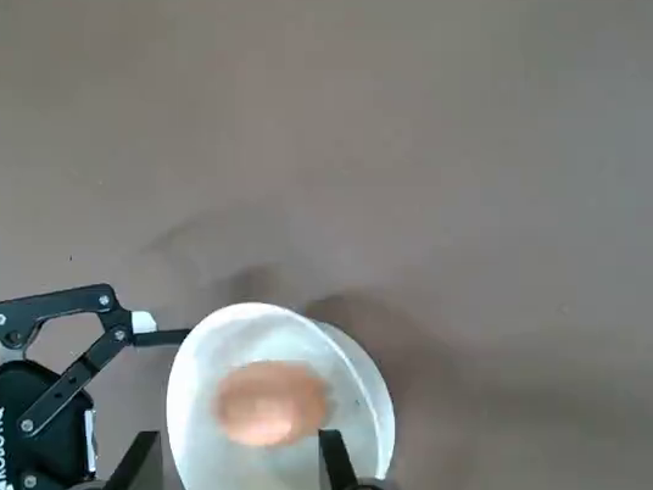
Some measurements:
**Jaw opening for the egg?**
Somewhere near 5.4 centimetres.

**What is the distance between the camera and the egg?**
21.5 centimetres.

